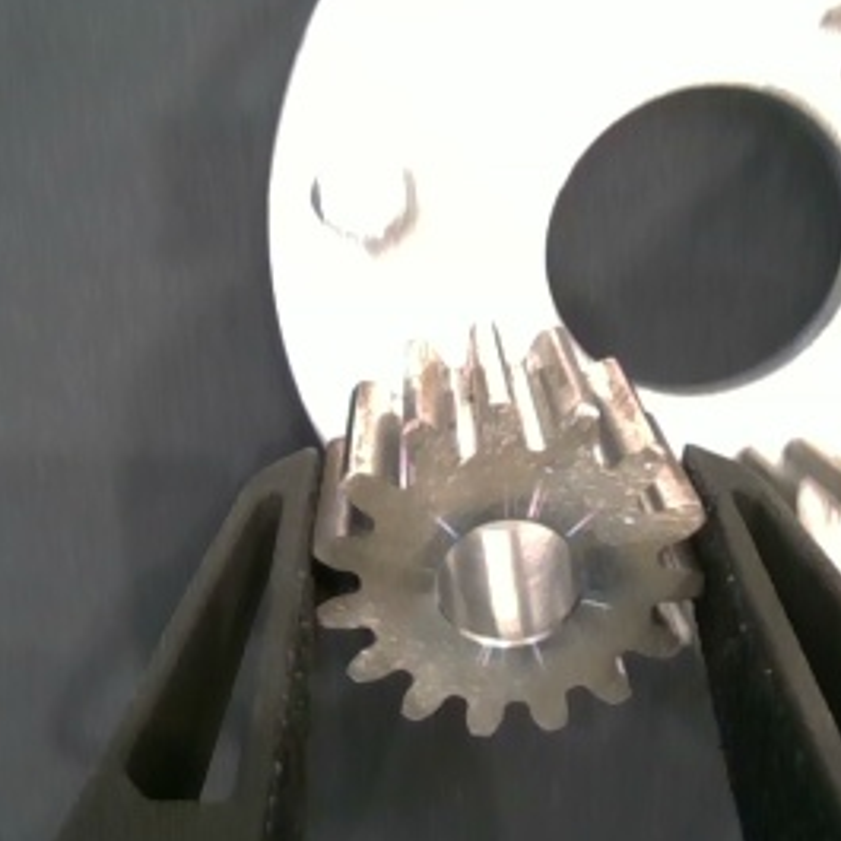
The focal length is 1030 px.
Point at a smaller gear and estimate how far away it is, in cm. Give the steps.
Position in the image: (506, 579)
Edges: (318, 533), (693, 533)
Span in pixels = 693 − 318 = 375 px
Actual span ≈ 3.8 cm
Depth = focal length × actual span / span in pixels = 1030 × 3.8 / 375 = 10.4 cm
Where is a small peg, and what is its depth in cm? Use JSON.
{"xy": [372, 204], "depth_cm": 14.9}
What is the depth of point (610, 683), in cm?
11.6
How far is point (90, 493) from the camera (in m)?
0.186
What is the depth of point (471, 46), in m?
0.155
